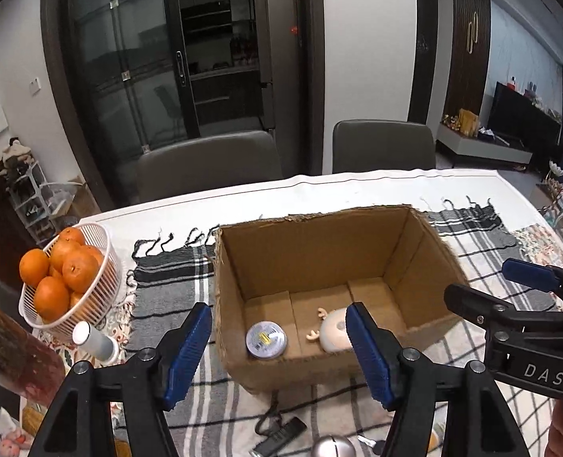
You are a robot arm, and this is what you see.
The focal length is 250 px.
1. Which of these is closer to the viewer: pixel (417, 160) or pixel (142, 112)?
pixel (417, 160)
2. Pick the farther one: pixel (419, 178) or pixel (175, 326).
pixel (419, 178)
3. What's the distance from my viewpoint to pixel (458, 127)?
~198.4 cm
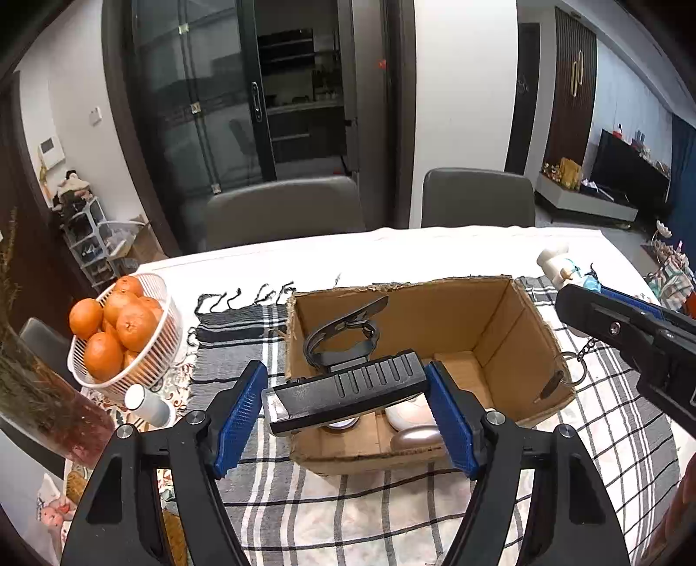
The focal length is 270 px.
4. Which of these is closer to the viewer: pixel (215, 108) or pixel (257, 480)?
pixel (257, 480)
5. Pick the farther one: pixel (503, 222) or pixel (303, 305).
pixel (503, 222)
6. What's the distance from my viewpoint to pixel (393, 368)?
~10.9 cm
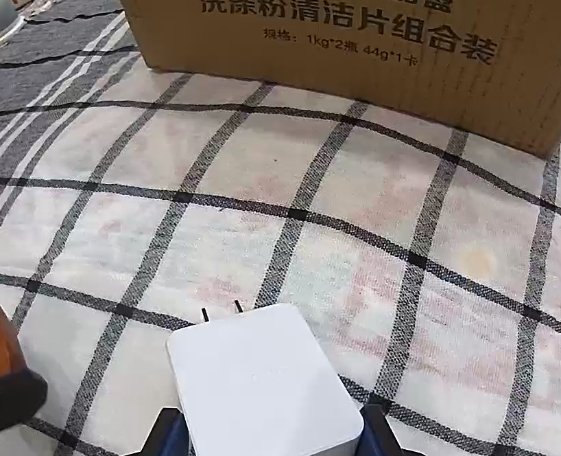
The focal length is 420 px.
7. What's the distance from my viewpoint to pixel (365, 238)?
~16.9 cm
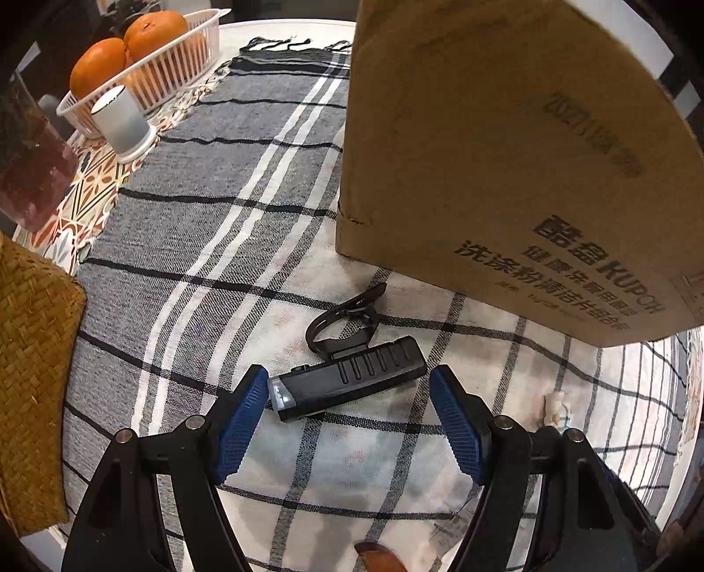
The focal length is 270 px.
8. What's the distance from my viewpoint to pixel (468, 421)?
~7.5 cm
